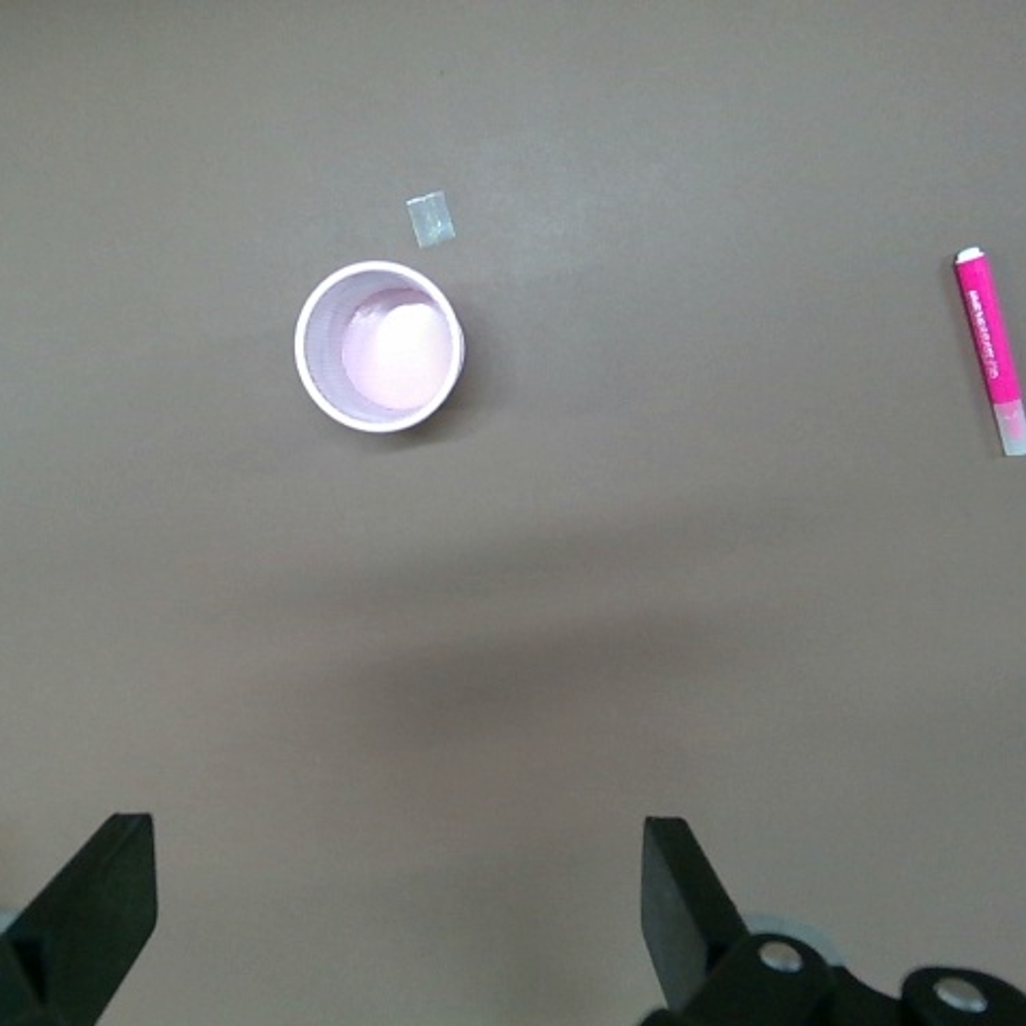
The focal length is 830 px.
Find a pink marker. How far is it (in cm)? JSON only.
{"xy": [971, 266], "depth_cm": 49.7}
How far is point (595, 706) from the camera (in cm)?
57.6
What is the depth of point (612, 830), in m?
0.59
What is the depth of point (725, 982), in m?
0.10
